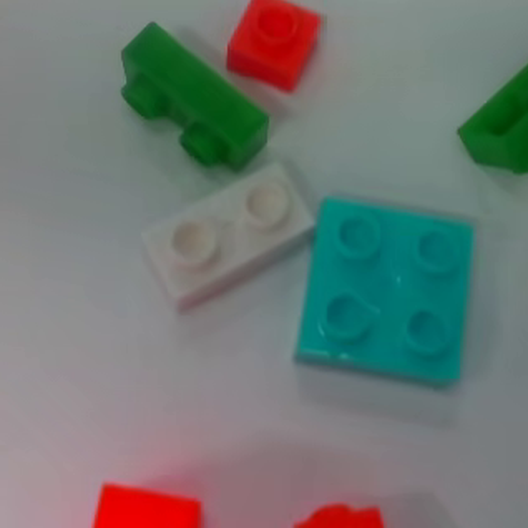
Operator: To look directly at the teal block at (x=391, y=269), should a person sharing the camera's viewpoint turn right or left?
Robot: right
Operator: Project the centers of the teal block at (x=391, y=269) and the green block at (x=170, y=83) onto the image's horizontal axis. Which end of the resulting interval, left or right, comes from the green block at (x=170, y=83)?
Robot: left
